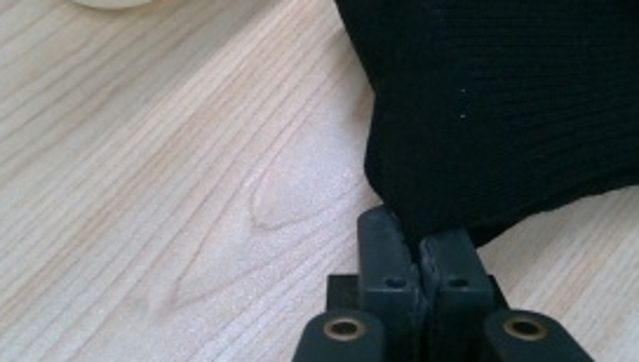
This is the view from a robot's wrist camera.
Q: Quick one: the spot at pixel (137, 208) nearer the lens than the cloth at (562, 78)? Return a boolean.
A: False
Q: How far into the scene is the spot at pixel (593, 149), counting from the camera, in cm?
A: 10.2 centimeters.
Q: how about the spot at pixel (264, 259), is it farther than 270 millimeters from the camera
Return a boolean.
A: False
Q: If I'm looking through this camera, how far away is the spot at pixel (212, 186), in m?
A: 0.137 meters.
